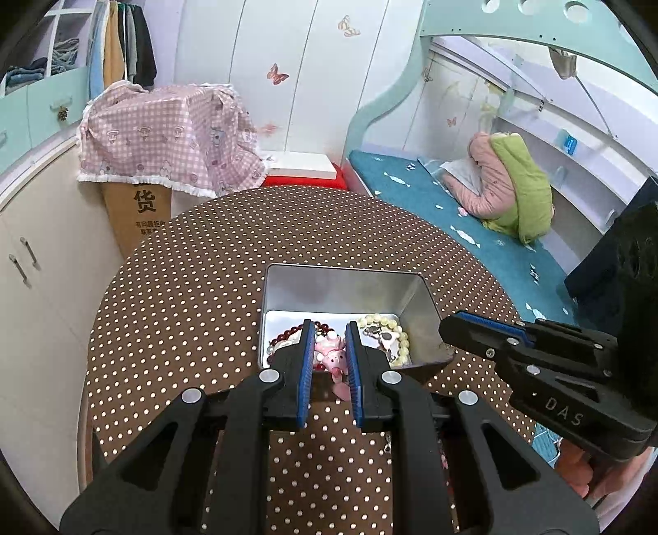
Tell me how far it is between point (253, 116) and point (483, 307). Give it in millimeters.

1485 millimeters

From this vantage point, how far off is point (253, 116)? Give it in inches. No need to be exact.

49 inches

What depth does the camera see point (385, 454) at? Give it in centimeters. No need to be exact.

16 centimeters

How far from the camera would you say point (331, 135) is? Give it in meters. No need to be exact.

1.44 meters

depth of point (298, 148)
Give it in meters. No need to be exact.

1.46 meters

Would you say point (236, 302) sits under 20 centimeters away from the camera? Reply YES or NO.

NO

